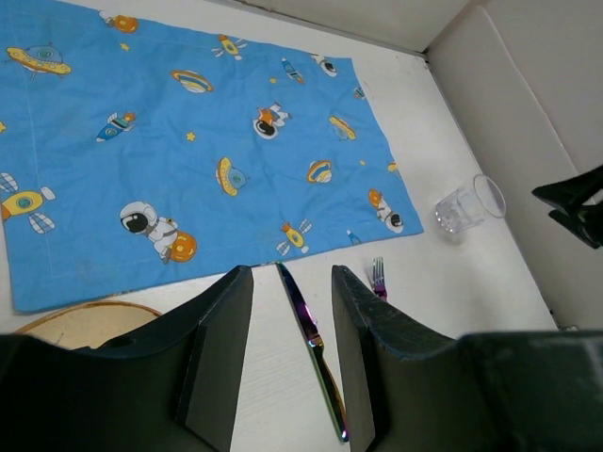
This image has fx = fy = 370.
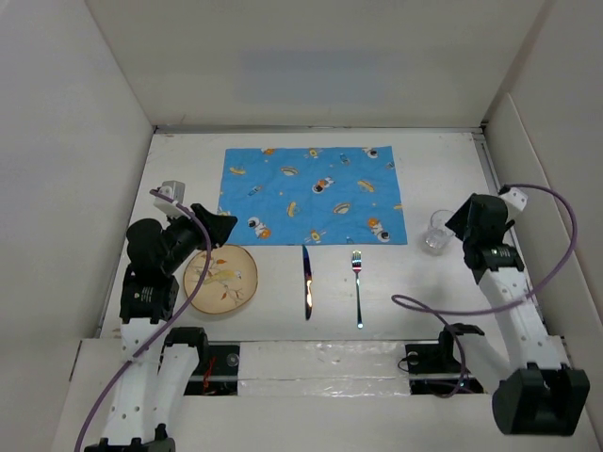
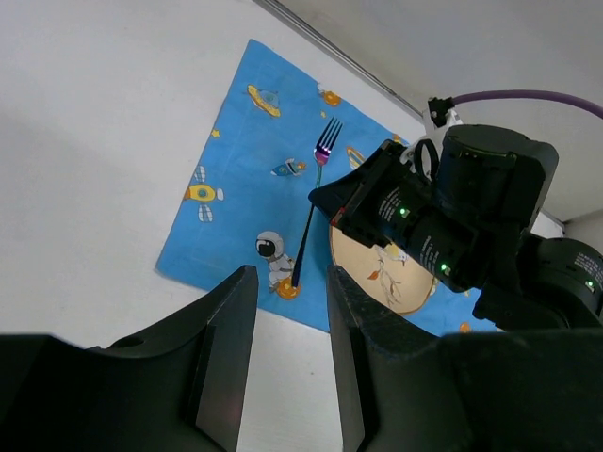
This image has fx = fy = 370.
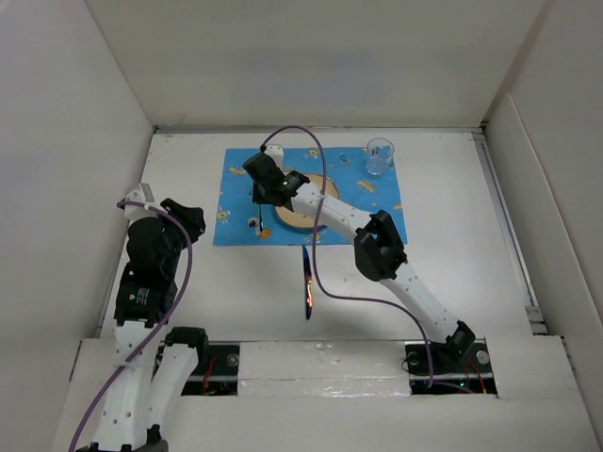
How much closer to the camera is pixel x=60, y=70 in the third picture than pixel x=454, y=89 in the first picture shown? 53.9 cm
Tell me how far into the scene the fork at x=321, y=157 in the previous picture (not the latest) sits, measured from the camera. 52.0 cm
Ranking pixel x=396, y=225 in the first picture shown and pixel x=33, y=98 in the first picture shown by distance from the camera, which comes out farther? pixel x=396, y=225 in the first picture shown
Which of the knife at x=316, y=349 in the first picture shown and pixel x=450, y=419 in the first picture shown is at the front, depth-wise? pixel x=450, y=419 in the first picture shown
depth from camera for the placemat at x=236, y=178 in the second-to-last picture 43.8 cm
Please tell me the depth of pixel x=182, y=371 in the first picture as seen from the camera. 6.6 cm
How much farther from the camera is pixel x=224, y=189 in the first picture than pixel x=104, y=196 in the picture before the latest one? 9.4 cm
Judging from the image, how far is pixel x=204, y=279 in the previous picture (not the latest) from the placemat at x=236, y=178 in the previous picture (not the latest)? 12.7 cm
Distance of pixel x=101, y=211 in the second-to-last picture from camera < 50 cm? yes
